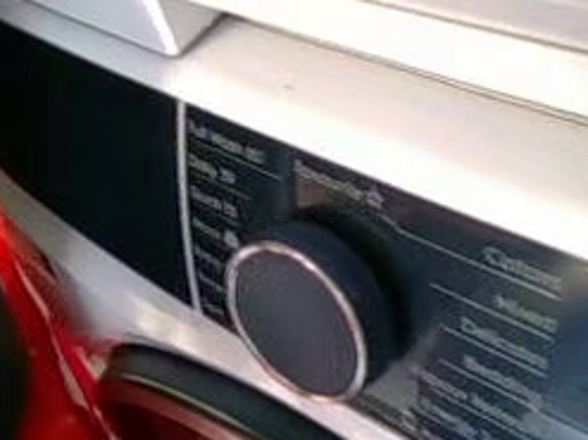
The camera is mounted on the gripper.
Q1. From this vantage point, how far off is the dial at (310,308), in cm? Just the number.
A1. 24.3

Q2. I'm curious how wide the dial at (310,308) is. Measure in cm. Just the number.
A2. 4.6

